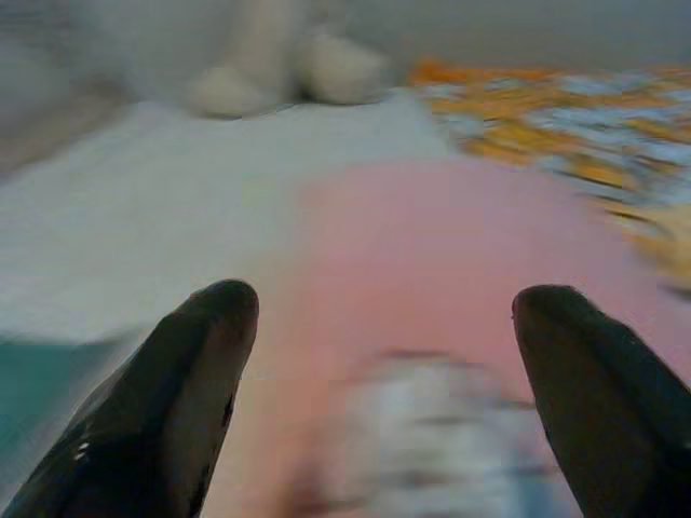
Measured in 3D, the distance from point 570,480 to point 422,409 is 9.0 cm.
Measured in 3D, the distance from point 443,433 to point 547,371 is 8.3 cm.
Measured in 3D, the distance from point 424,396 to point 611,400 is 11.0 cm.
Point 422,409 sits 16.8 cm from the camera.
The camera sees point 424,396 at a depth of 17.2 cm.
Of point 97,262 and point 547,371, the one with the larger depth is point 97,262.
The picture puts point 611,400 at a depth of 6.7 cm.
